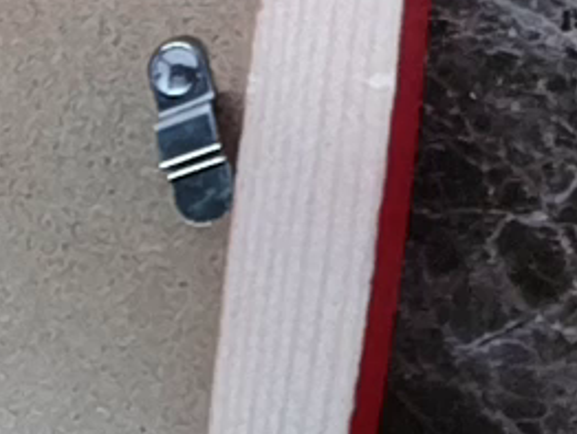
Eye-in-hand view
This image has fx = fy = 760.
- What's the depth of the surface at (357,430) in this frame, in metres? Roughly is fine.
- 0.08 m
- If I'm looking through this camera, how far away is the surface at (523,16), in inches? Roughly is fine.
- 4 in
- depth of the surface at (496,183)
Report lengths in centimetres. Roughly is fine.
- 9 cm
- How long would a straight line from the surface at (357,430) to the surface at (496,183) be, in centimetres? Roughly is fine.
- 4 cm
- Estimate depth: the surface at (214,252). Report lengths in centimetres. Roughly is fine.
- 9 cm
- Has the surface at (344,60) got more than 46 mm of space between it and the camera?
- yep
